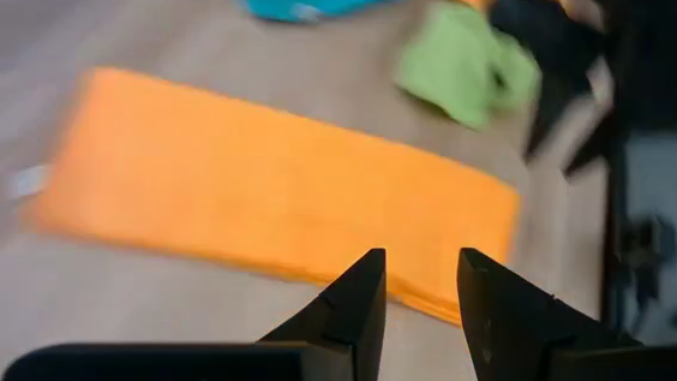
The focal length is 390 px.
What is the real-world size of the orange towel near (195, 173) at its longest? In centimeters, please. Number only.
38.6
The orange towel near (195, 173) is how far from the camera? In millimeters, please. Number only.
323
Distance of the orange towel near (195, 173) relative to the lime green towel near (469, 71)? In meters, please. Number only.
0.298
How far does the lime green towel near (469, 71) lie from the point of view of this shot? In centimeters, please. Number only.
42.7
